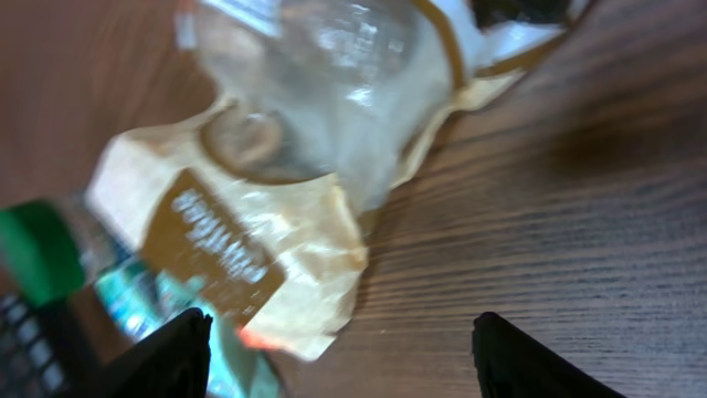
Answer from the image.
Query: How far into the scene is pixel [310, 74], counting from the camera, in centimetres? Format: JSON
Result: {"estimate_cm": 12.3}
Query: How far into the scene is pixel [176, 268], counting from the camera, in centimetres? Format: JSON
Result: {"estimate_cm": 17.6}
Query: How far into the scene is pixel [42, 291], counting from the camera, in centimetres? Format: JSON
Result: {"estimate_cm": 22.2}
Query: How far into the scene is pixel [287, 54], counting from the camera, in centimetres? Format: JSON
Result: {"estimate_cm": 12.1}
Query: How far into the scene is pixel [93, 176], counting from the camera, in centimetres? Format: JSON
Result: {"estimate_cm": 32.8}
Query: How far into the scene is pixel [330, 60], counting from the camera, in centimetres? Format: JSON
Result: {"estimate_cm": 11.2}
